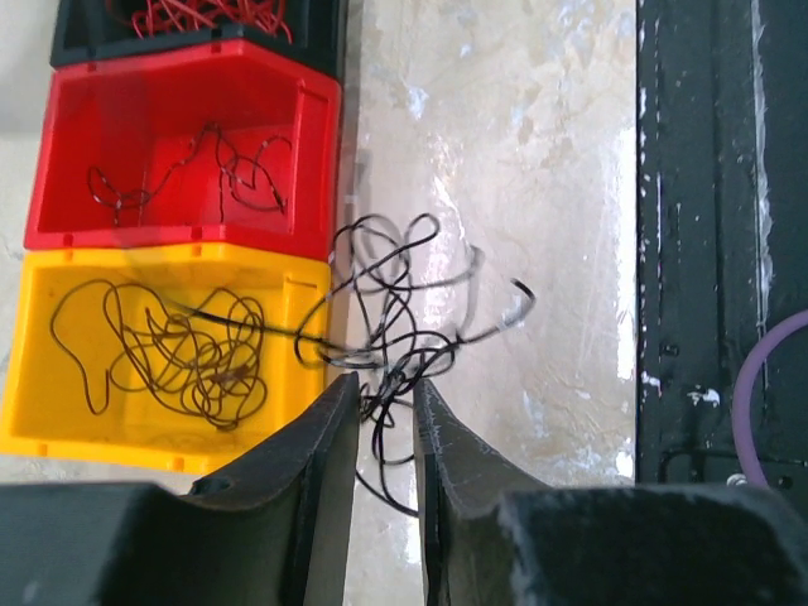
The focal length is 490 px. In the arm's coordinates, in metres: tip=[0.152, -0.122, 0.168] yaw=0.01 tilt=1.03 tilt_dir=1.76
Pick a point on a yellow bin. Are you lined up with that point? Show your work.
Yellow bin: pixel (85, 297)
Going straight down, the gripper lands at: (468, 388)
Offset right in the picture ≈ -0.242 m
Offset up in the picture ≈ 0.057 m
Picture right, in the arm's axes = (cos(yaw), sin(yaw)) = (cos(0.01), sin(0.01)) = (1.000, 0.010)
Picture up, in the arm's axes = (-sin(yaw), cos(yaw)) = (-0.010, 1.000)
Move = offset right × picture right + offset up × picture up = -0.242 × (1.000, 0.010) + 0.057 × (-0.010, 1.000) = (-0.243, 0.055) m
Goal = tip + move = (0.152, -0.122) + (-0.243, 0.055) = (-0.091, -0.067) m
Distance to move = √((-0.243)² + 0.055²) = 0.249 m
Lined up (within 0.02 m)? 0.249 ≥ 0.02, so no
